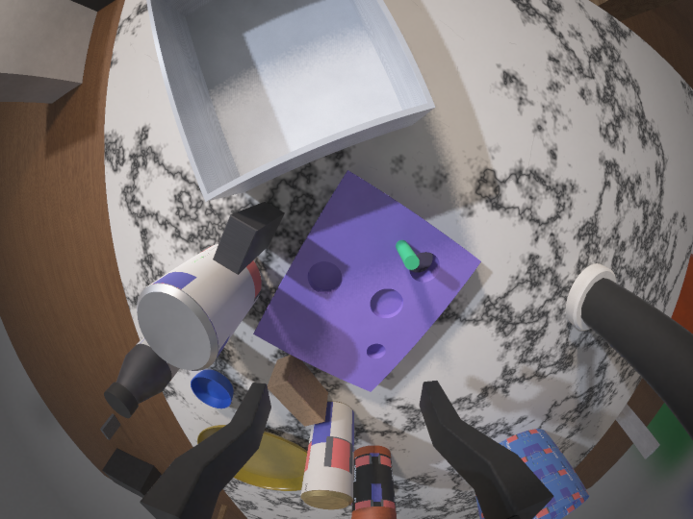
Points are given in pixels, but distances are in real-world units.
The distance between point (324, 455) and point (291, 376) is 9.4 cm.
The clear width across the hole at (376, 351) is 1.9 cm.
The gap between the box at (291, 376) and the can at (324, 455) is 1.1 cm.
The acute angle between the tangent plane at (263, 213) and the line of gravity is 0 deg.
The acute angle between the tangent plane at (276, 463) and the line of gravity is 90 deg.
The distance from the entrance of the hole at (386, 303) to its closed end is 0.6 cm.
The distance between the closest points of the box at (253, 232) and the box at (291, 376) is 12.4 cm.
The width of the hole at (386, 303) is 3.1 cm.
